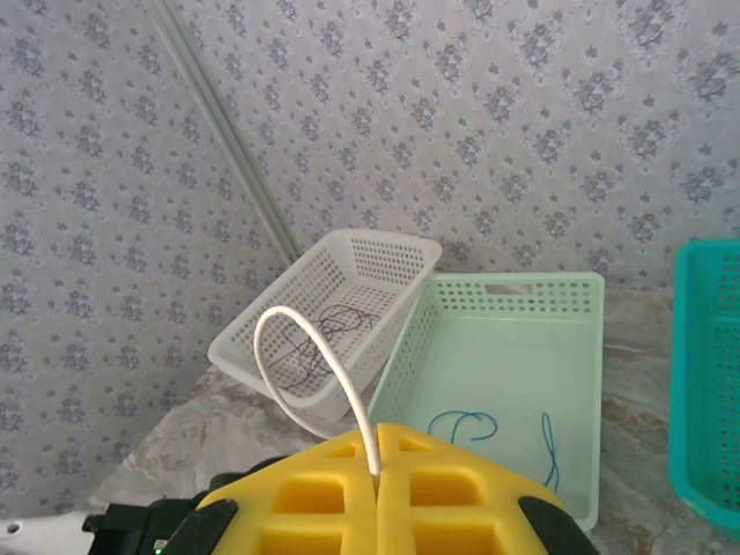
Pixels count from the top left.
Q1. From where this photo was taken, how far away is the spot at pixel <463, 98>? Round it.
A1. That's 62 centimetres.

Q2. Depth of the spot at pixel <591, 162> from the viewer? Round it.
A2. That's 59 centimetres.

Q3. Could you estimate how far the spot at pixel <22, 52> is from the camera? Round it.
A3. Around 63 centimetres.

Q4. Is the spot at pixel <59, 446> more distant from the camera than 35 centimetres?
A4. Yes

